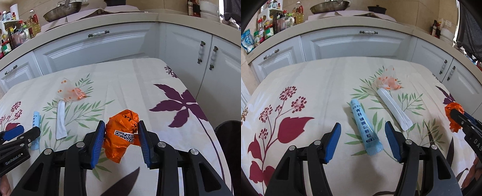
Tell me the distance from the camera to the surface at (210,88). (in millimetres) A rough figure will do.
426

Depth of the orange wrapper at (121,135) from the viewer? (in millimetres) A rough figure will do.
104

How far off is the surface at (58,136) from whoever took this picture? (in millimetres) A rough figure will do.
162

Which one is closer up, the surface at (101,105) or the surface at (114,19)?
surface at (101,105)

